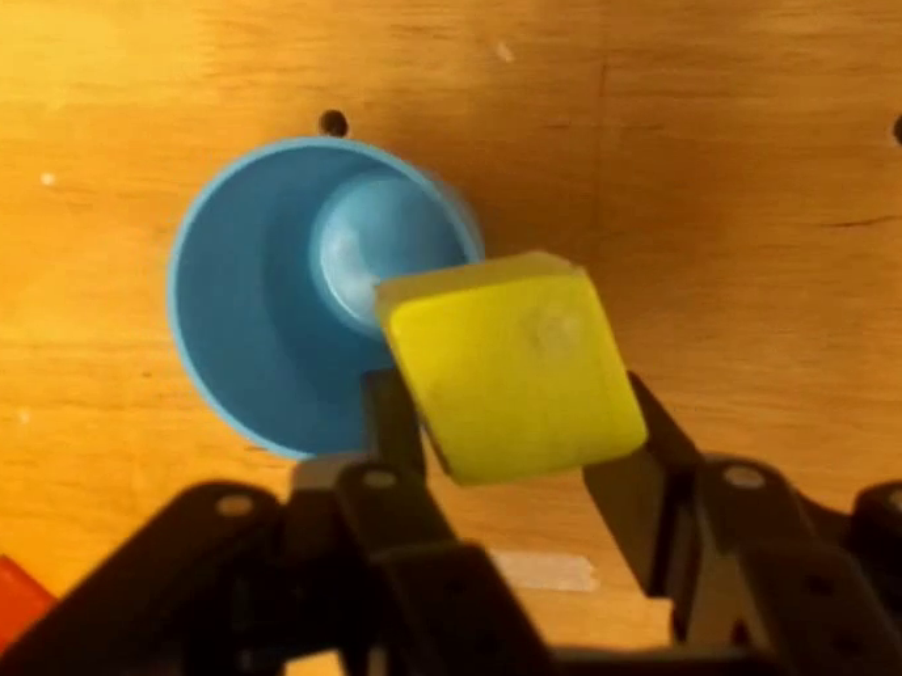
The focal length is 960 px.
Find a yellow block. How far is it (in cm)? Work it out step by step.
Pixel: (498, 334)
Endpoints: (415, 401), (610, 330)
Span in pixels = √((610 - 415)² + (401 - 330)²) = 208 px
Real span ≈ 3.1 cm
Depth = focal length × real span / span in pixels = 960 × 3.1 / 208 = 14.3 cm
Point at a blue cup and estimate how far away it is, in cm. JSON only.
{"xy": [317, 219], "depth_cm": 28.6}
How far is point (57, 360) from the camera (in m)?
0.341
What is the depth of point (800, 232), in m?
0.263
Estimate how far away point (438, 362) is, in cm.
14.5
